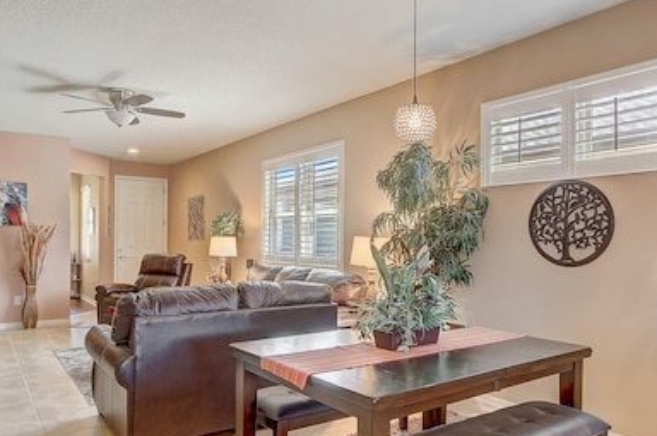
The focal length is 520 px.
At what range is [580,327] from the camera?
133 inches

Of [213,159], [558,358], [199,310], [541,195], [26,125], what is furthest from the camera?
[213,159]

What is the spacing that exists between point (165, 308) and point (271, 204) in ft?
12.8

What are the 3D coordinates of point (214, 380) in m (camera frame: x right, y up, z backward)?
(-0.69, -0.98, -3.04)

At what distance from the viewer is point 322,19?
342 centimetres

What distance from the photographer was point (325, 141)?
18.8 ft

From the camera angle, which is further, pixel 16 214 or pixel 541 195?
pixel 16 214

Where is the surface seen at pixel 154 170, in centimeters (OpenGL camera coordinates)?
(-326, 88, -959)

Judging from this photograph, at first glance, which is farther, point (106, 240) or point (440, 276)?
point (106, 240)

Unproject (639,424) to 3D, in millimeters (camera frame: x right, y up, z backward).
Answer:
(1814, -1220, -3091)

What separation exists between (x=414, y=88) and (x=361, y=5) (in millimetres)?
1349

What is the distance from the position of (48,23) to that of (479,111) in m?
3.09

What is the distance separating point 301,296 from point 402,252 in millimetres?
1126

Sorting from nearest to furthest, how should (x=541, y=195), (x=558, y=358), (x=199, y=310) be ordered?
(x=558, y=358)
(x=199, y=310)
(x=541, y=195)

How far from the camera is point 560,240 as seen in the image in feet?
11.5

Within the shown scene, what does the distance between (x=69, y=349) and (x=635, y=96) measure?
216 inches

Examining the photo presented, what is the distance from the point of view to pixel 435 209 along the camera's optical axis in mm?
3985

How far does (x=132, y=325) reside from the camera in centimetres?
280

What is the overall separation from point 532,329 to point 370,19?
235cm

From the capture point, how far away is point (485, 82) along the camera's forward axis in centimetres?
404

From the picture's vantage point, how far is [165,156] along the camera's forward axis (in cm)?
876

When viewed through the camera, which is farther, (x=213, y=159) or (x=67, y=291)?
(x=213, y=159)

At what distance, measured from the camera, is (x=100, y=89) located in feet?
15.9
